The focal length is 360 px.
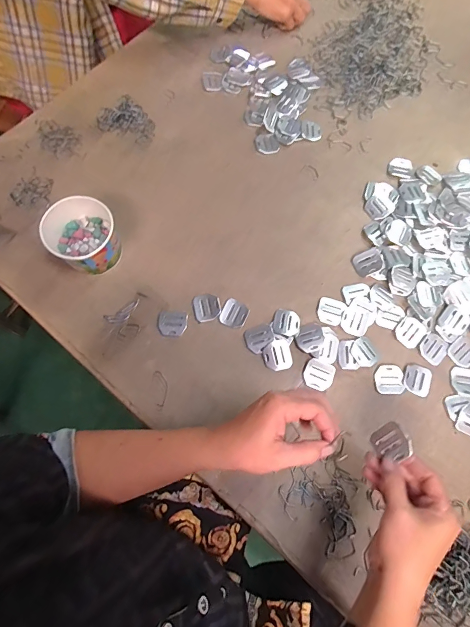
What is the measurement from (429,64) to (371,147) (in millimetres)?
236

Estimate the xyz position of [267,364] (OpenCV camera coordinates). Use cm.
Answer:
(4.5, 7.0, 50.1)

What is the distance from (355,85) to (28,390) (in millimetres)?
1294

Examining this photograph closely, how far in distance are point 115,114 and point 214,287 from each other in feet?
1.185

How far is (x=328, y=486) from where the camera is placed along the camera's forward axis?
1.495ft

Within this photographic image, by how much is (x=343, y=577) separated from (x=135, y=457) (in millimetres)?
291

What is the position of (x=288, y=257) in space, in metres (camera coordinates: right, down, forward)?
(0.082, -0.086, 0.550)

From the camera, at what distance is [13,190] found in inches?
22.76

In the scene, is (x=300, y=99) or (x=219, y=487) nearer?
(x=219, y=487)

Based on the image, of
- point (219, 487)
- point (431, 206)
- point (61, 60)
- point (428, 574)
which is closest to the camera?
point (428, 574)

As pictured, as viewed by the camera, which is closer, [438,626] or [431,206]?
[438,626]

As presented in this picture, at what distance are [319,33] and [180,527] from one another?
2.933ft

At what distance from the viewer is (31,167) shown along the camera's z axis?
23.47 inches

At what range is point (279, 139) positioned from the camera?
620 mm

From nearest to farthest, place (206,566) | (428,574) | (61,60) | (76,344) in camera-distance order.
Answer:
(428,574), (206,566), (76,344), (61,60)

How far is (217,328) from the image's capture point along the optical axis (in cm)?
51.7

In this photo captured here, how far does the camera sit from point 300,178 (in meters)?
0.599

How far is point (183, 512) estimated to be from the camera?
0.475 metres

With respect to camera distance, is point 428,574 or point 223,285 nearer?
point 428,574

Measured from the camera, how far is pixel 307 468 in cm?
46.4

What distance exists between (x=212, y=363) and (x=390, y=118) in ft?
1.763

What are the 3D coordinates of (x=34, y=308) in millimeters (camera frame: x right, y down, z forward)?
(-291, -8, 524)

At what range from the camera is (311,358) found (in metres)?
0.503
